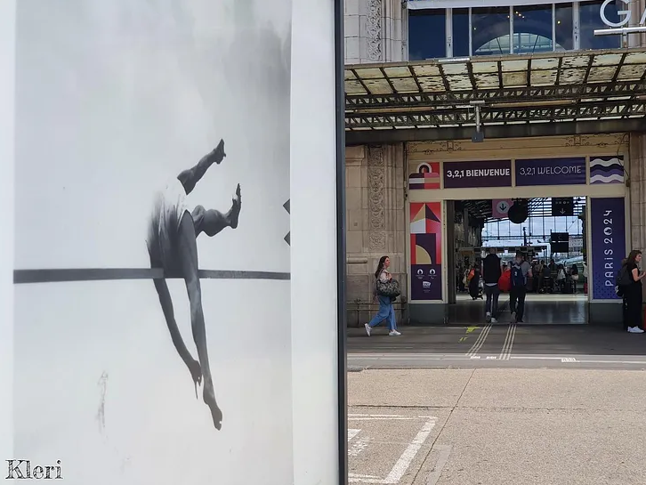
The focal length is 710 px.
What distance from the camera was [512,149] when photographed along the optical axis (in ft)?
55.4

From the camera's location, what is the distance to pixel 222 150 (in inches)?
71.2

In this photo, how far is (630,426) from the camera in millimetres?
6372

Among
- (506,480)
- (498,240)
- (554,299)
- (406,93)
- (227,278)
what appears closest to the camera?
(227,278)

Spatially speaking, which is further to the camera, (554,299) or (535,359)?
(554,299)

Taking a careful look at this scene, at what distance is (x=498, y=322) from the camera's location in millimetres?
17267

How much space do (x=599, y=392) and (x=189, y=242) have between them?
7374mm

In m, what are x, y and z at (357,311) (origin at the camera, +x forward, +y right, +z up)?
(16.66, 0.81, -1.63)

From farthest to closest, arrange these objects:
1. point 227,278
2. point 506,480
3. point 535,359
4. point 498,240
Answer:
point 498,240 > point 535,359 > point 506,480 > point 227,278

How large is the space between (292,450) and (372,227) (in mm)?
14536

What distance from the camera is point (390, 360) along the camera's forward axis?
35.6ft

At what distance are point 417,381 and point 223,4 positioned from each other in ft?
25.4

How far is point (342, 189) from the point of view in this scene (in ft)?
9.57

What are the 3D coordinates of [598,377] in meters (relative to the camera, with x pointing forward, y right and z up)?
(8.95, 3.48, -1.71)

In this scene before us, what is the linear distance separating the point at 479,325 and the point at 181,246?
15.6 m

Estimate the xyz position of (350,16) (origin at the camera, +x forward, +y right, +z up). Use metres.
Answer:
(15.92, 0.61, 5.08)

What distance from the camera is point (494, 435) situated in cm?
618

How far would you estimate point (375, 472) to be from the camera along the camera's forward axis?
17.3ft

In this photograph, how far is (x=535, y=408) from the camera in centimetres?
719

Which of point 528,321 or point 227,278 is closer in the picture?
point 227,278

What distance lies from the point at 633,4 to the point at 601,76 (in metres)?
3.12

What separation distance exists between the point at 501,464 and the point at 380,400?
2597 mm

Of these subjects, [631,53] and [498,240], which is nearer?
[631,53]
